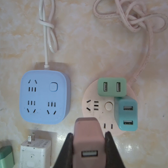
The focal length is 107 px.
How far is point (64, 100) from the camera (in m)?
0.202
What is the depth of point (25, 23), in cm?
25.1
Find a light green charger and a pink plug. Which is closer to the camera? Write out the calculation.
Light green charger: pixel (111, 87), depth ~ 14.9 cm
Pink plug: pixel (87, 141), depth ~ 7.8 cm
Compare the depths: 7.8 < 14.9
Closer to the camera: pink plug
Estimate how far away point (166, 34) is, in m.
0.213
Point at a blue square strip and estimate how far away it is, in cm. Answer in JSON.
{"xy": [42, 97], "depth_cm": 20.7}
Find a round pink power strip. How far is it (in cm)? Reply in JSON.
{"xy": [101, 116], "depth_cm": 19.4}
